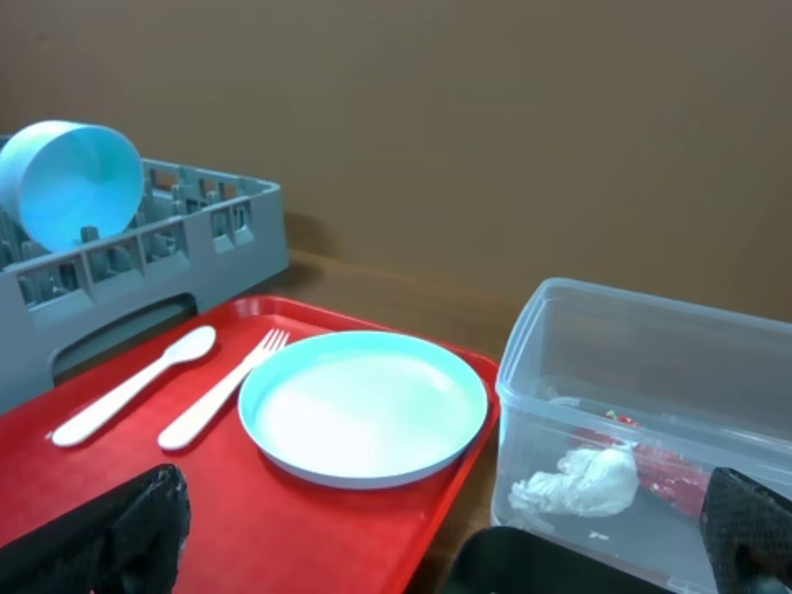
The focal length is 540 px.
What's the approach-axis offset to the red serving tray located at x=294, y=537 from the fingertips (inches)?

5.7

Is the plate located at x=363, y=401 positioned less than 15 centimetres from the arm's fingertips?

No.

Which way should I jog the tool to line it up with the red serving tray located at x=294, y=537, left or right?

left

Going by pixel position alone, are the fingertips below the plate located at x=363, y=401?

Yes.

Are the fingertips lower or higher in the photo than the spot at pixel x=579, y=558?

Higher.

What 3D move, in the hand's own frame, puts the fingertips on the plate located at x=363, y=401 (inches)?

2.6 left, then 7.1 down, then 10.8 forward

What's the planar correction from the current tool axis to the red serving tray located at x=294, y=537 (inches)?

3.4 left, then 7.1 down

